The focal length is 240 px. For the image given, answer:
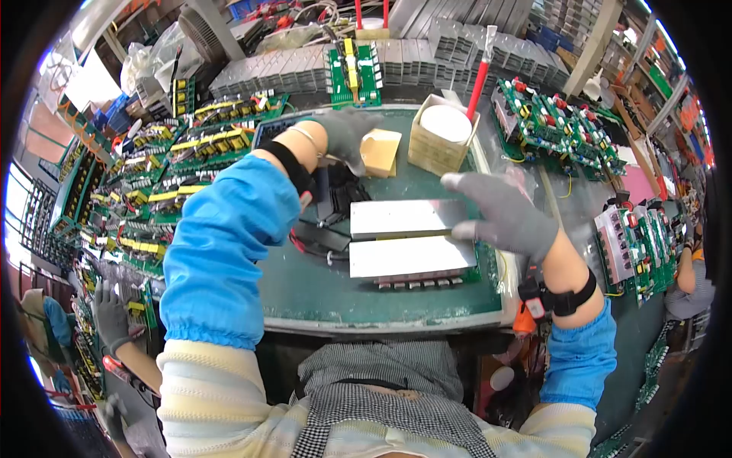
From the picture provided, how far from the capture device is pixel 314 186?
17.61 inches

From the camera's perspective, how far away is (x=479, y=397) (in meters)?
0.59

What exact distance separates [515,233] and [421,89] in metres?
0.52

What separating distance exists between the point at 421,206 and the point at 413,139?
141 millimetres

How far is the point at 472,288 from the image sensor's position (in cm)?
36.3

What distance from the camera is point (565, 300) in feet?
0.64

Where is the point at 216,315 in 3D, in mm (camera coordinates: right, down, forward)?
(-117, 72, 149)

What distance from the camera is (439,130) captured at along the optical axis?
365 mm

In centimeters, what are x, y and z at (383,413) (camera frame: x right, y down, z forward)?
(2.2, 20.5, 19.5)

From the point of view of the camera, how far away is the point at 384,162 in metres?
0.43

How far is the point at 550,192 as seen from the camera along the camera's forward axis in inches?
16.36

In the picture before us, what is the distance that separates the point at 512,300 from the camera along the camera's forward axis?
0.34 meters

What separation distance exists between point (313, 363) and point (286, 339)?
0.70 meters

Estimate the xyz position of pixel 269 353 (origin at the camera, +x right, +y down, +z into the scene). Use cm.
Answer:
(-45.9, 61.6, 94.6)

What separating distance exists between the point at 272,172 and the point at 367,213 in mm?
148

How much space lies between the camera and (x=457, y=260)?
0.34 meters

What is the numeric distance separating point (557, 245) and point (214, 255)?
34.0 centimetres

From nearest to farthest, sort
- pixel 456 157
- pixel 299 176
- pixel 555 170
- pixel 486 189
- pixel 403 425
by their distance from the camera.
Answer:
pixel 403 425 < pixel 486 189 < pixel 299 176 < pixel 456 157 < pixel 555 170

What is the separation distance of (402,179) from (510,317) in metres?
0.34

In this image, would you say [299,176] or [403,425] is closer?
[403,425]

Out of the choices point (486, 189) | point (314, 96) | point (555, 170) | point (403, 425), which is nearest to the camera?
point (403, 425)

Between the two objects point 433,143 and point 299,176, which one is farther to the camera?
point 433,143

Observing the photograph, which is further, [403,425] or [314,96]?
[314,96]
